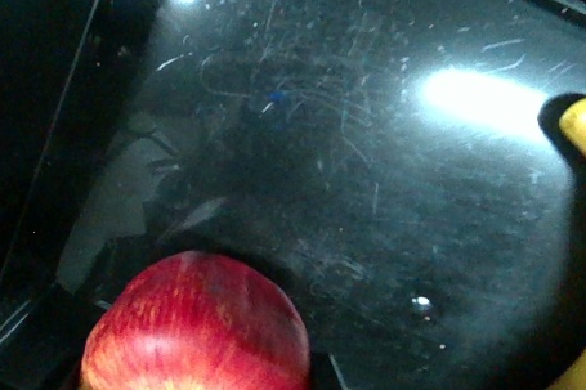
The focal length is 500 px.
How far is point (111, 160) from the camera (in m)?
0.181
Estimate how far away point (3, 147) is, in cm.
15.8
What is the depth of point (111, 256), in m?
0.191
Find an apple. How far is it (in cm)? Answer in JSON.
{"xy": [193, 389], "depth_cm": 12.7}
